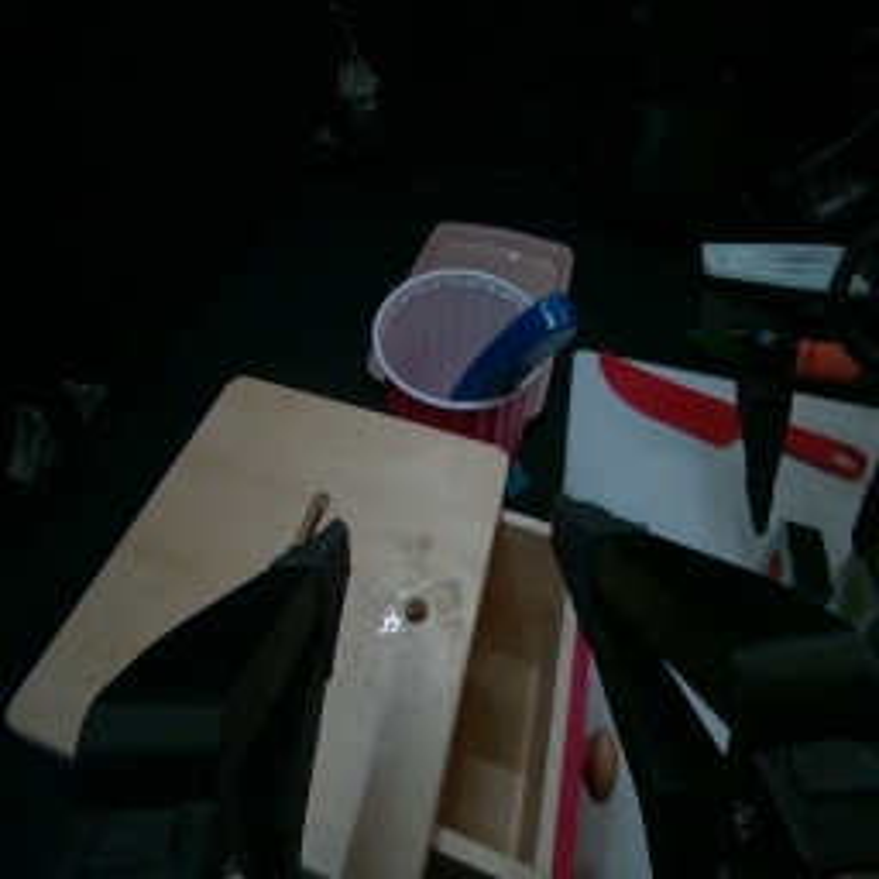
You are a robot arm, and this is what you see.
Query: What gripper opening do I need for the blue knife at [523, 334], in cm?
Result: around 1.9 centimeters
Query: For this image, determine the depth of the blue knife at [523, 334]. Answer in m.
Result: around 0.211 meters
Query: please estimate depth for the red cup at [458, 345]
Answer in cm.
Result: around 31.3 centimeters
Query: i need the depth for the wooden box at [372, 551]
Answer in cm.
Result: around 19.2 centimeters
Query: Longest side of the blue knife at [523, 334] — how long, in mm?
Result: around 57 millimeters
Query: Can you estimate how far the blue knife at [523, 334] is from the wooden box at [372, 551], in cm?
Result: around 8.6 centimeters
